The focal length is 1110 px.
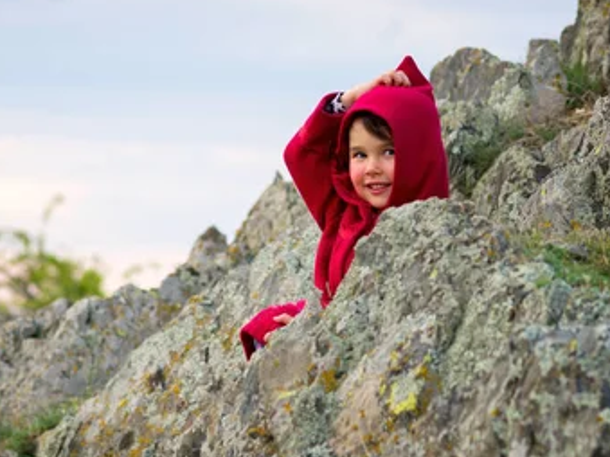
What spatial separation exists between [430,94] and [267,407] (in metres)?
2.78

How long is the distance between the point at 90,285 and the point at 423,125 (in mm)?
29173

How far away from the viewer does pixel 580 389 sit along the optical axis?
218 inches

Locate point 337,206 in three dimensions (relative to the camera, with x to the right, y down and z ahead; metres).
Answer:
(0.26, -0.18, 8.79)

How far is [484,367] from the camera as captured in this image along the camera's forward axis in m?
6.11

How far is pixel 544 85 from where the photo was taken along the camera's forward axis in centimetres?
1293

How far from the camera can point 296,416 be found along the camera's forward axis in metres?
6.87

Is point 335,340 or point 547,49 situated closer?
point 335,340

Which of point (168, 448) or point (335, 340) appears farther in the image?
point (168, 448)

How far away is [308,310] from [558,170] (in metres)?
3.38

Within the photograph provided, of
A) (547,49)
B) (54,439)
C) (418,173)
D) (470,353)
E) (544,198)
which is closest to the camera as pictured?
(470,353)

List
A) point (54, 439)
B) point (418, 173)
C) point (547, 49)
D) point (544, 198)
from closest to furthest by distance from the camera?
1. point (418, 173)
2. point (544, 198)
3. point (54, 439)
4. point (547, 49)

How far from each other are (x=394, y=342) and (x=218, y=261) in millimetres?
8587

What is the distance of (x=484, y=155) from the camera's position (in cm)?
1190

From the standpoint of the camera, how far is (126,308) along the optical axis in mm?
14534

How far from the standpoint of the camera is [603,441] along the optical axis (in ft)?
17.7

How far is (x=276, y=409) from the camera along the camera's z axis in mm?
7152

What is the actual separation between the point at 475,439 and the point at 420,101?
3.07 meters

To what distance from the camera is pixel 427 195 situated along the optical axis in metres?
8.23

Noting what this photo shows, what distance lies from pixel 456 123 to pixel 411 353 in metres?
6.25

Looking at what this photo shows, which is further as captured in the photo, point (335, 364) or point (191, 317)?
point (191, 317)

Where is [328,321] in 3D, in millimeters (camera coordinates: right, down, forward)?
(155, 617, 7370)

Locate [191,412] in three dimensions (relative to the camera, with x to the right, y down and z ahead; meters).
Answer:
(-1.00, 1.63, 9.75)
